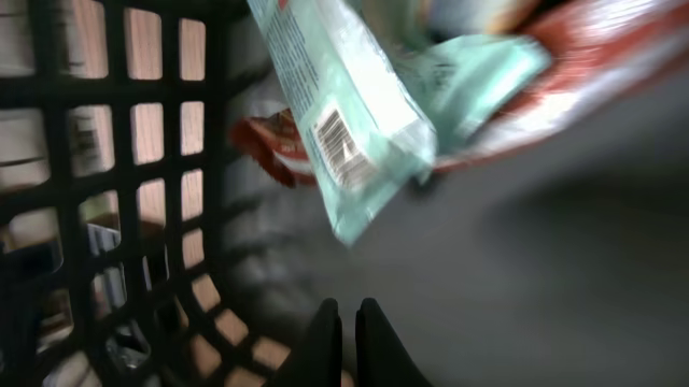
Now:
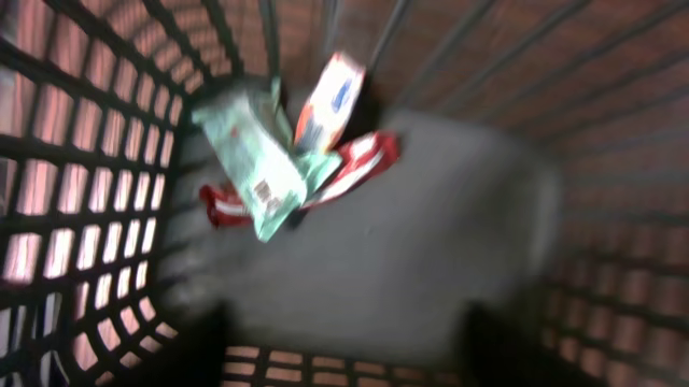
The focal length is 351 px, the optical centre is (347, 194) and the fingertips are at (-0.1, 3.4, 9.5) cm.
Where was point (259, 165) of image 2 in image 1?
[326, 77]
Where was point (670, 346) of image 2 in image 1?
out of view
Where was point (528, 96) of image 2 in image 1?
out of view
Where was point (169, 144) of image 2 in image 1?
[196, 43]
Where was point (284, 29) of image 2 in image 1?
out of view
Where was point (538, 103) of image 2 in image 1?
out of view
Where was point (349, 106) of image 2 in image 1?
out of view
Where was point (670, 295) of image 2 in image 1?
out of view
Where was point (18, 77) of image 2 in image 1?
out of view
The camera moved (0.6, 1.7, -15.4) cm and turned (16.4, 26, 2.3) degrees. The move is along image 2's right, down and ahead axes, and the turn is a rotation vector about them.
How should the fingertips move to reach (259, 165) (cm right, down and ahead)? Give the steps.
Same point in image 1: (326, 77)
Lens distortion: small
Without the rotation = (326, 77) rotated by (-16.4, -26, -2.3) degrees = (151, 179)
Parallax in x = 151 - 259 = -108 px
Pixels from centre = 151 - 347 = -196 px
Depth = (focal length * move right - pixels from centre * move ahead) / parallax = (351 * 0.6 - (-196) * (-15.4)) / (-108) = (210.6 - 3018.4) / (-108) = -2807.8 / (-108) = 26.0 cm
Right of the camera = (x - centre x) * depth / focal length = (259 - 347) * 26.0 / 351 = -6.5 cm
Down from the camera = (y - centre y) * depth / focal length = (165 - 194) * 26.0 / 351 = -2.1 cm
Offset = (right, down, depth) - fingertips = (-6.5, -2.1, 26.0) - (-0.1, 3.4, 9.5) = (-6.4, -5.5, 16.5) cm
Would the fingertips close on that exact spot? no
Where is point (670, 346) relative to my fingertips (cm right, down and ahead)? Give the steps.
Same point in image 1: out of view, so can't triangulate
Depth ≈ 23.2 cm
Right of the camera ≈ 21.6 cm
Down from the camera ≈ 10.2 cm
Offset = (right, down, depth) - fingertips = (21.6, 10.2, 23.2) - (-0.1, 3.4, 9.5) = (21.7, 6.8, 13.7) cm
Would the fingertips close on that exact spot? no
